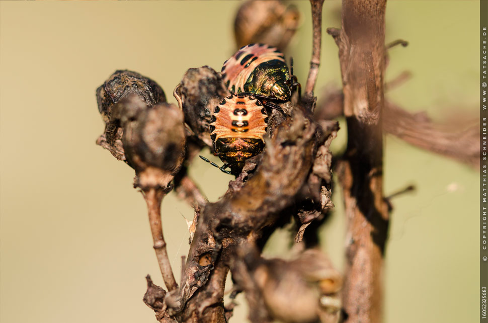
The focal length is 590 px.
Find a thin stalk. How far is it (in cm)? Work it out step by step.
Position in the image: (158, 235)
Opposite edges: (150, 188), (169, 290)
Size in the image = √((169 − 150)² + (290 − 188)²) = 104 px
Real size ≈ 1.0 cm
Distance = focal length × real size / size in the image = 590 × 1.0 / 104 = 5.7 cm
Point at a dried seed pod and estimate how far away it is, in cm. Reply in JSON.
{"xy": [151, 140], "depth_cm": 5.7}
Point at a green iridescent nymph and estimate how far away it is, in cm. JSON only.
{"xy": [258, 73], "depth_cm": 6.6}
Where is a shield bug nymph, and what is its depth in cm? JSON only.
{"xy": [237, 131], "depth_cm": 6.2}
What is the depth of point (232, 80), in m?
0.069
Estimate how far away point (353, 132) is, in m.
0.071
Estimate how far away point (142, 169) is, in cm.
5.8
